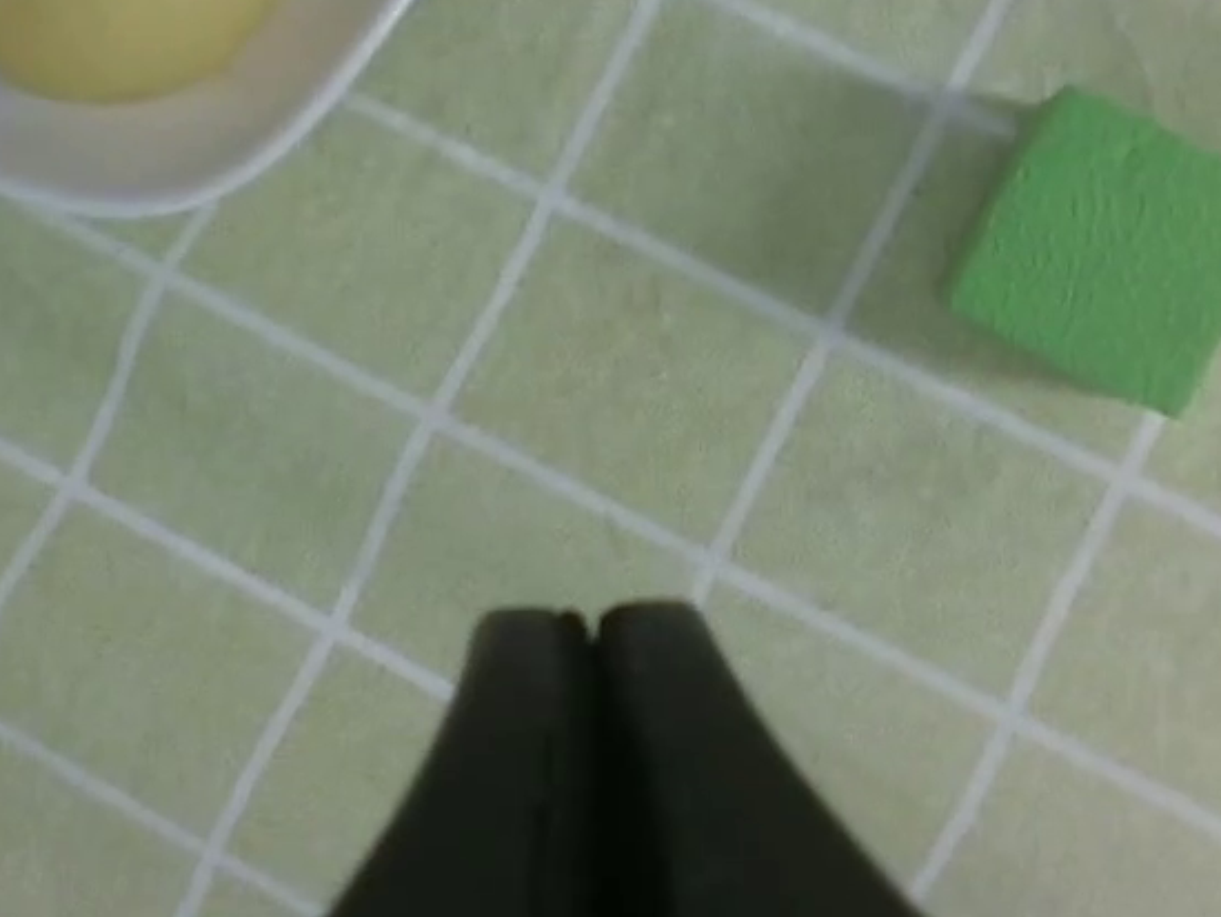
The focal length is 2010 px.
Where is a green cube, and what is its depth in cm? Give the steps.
Pixel: (1106, 271)
Edge pixels: (1055, 368), (1178, 136)
Size in the image = √((1178 - 1055)² + (368 - 136)²) = 263 px
Real size ≈ 3.5 cm
Depth = focal length · real size / size in the image = 2010 · 3.5 / 263 = 26.7 cm
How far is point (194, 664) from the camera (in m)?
0.324
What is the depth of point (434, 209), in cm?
32.3
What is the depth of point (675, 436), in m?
0.315
